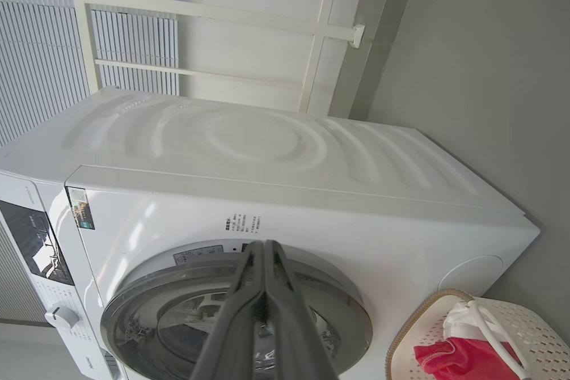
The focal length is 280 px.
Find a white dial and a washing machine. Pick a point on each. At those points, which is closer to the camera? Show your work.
White dial: pixel (60, 315), depth ≈ 52.2 cm
Washing machine: pixel (151, 180), depth ≈ 39.0 cm
Comparison: 39.0 < 52.2
Closer to the camera: washing machine
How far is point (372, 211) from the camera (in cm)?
39.0
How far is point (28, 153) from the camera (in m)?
0.41
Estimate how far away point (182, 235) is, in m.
0.41
